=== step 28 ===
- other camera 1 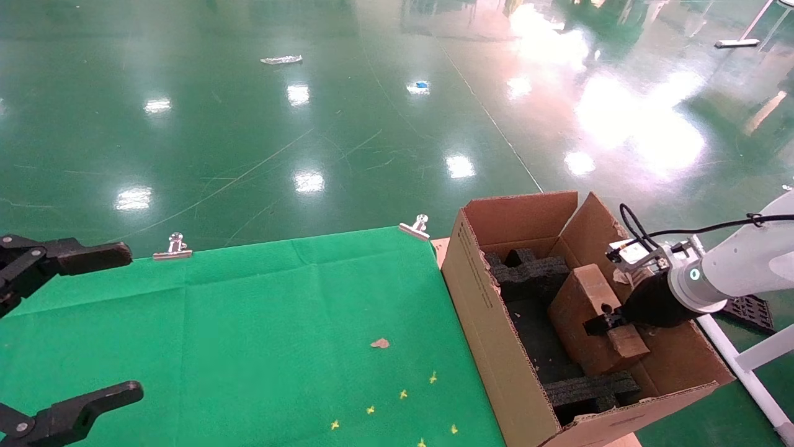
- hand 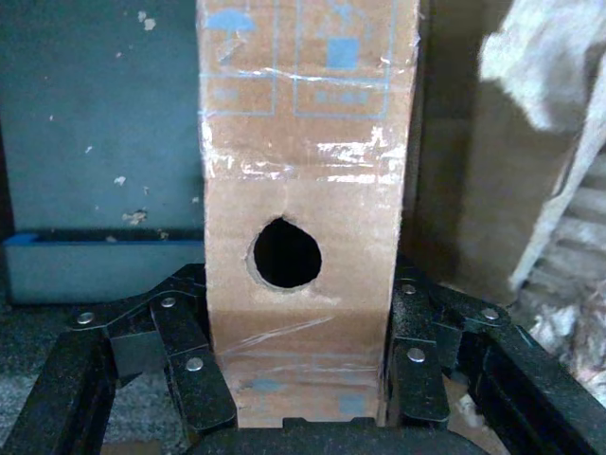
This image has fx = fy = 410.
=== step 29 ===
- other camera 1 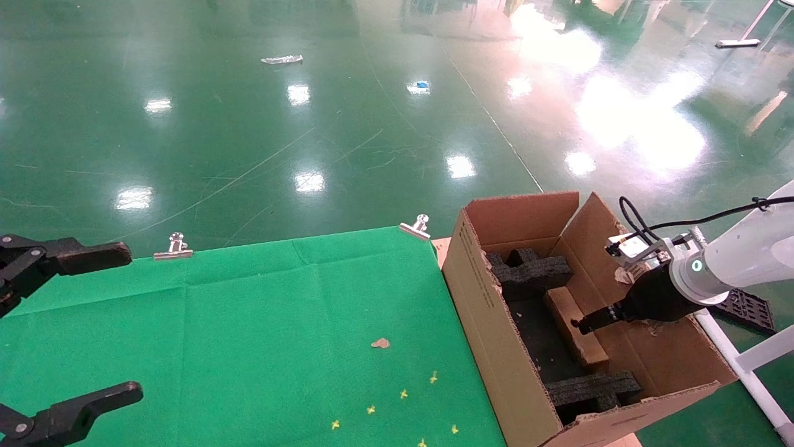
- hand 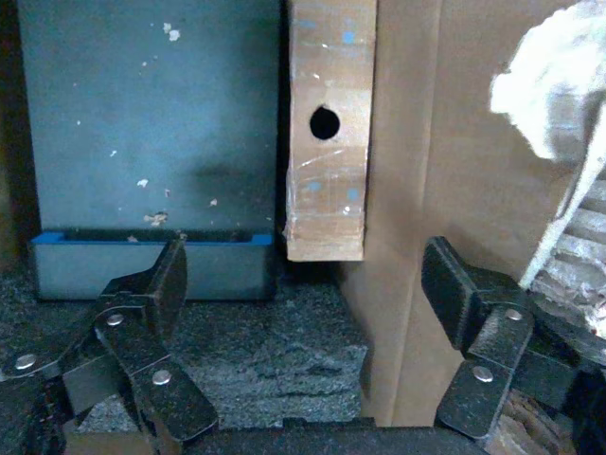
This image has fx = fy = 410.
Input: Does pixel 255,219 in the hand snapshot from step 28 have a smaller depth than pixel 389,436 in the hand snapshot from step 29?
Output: no
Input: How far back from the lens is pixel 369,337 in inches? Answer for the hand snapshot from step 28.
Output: 4.4 inches
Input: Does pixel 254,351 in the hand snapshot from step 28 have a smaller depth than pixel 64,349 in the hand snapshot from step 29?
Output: no
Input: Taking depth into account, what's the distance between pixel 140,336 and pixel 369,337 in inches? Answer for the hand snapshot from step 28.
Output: 2.4 inches
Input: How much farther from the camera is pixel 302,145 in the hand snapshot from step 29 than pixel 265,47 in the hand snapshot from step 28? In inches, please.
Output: 5.1 inches
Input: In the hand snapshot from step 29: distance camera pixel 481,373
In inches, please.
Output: 3.4 inches
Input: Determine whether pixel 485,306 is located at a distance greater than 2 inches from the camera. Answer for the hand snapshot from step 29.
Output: yes
